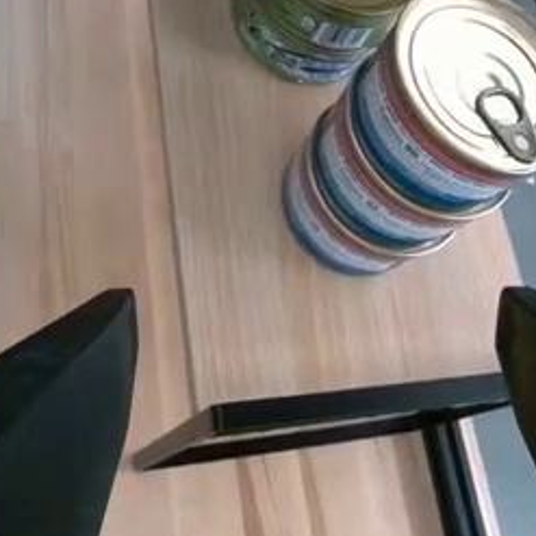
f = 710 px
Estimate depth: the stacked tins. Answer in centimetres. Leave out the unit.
25.8

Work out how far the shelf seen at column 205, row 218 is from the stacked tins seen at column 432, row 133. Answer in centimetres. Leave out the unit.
13.1

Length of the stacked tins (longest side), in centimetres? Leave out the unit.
14.1

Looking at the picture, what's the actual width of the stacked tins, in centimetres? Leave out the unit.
8.1

